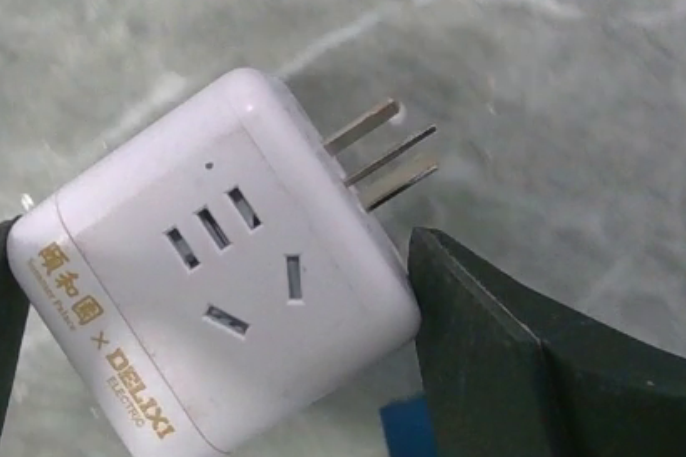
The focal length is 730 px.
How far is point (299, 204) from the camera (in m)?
0.120
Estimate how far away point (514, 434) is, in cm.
8.9
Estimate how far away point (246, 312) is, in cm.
12.2
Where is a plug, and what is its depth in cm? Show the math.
Location: (207, 271)
Edges: (166, 115), (342, 383)
Size in pixels = √((342 - 166)² + (383 - 115)²) = 321 px
True size ≈ 5.5 cm
Distance from the camera = focal length × true size / size in pixels = 730 × 5.5 / 321 = 12.5 cm
